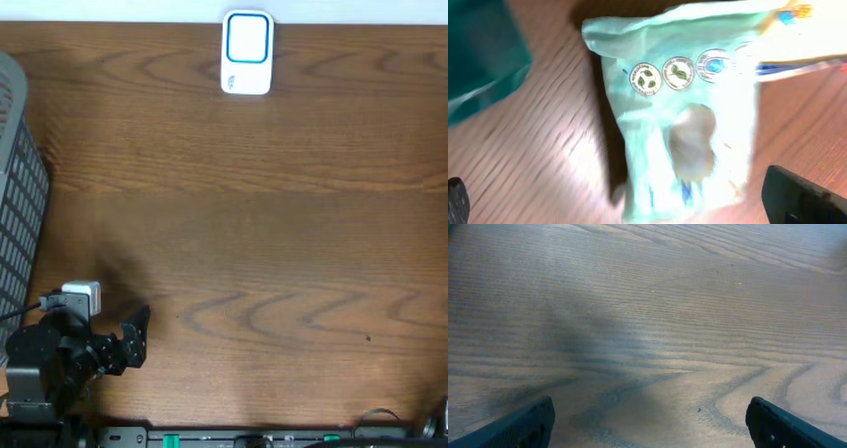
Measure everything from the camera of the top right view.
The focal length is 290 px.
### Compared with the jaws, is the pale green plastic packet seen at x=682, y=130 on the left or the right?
Right

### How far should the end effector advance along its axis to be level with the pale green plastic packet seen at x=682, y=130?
1.8 inches

